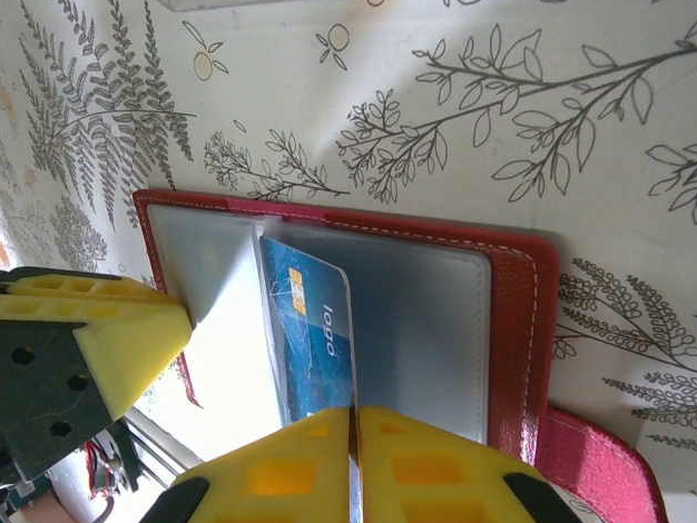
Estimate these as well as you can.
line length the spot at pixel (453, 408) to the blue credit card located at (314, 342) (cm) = 4
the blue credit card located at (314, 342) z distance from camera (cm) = 12
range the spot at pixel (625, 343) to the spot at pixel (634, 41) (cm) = 5
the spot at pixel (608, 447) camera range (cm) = 9
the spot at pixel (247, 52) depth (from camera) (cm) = 12
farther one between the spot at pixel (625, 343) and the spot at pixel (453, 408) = spot at pixel (453, 408)
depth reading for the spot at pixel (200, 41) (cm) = 13
